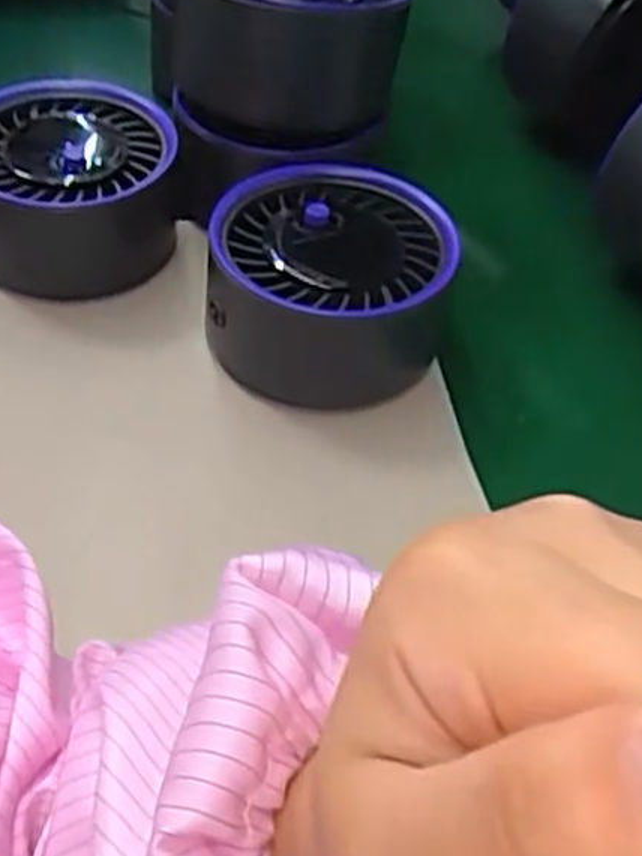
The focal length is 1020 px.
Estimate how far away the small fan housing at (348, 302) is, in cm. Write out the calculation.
Opposite edges: (207, 263), (459, 263)
True size ≈ 14.8 cm
Size in pixels = 459 - 207 = 252 px
Distance from the camera = focal length · true size / size in pixels = 1020 · 14.8 / 252 = 59.9 cm
